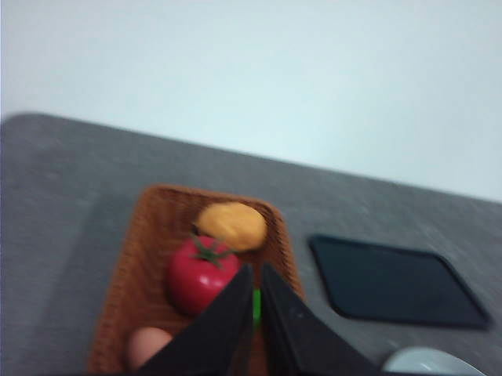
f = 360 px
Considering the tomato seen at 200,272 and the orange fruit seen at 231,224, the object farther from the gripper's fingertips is the orange fruit.
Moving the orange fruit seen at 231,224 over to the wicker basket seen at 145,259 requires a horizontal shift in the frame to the left.
